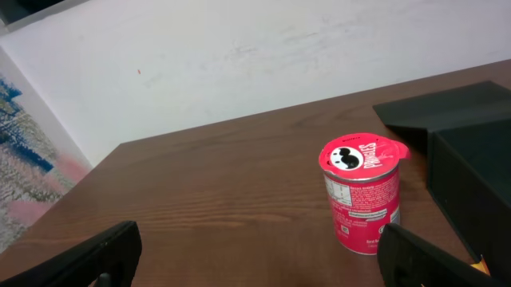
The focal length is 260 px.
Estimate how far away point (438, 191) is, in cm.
26.9
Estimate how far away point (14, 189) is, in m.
0.690
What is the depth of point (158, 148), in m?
0.639
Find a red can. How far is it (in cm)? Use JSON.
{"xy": [361, 156], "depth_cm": 23.6}
